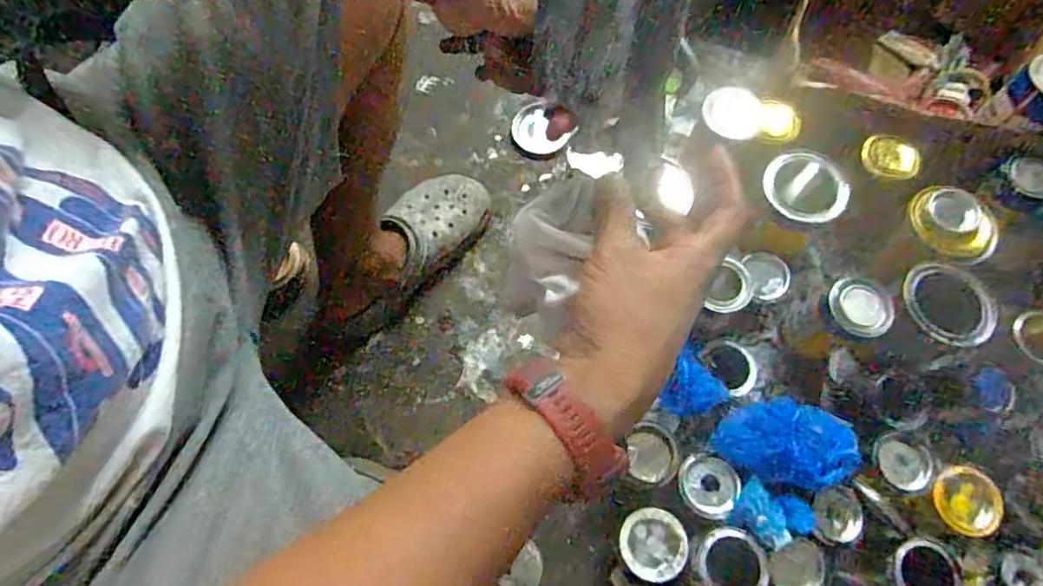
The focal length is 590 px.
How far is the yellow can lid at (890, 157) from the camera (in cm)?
76.9
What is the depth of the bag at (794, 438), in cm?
67.2
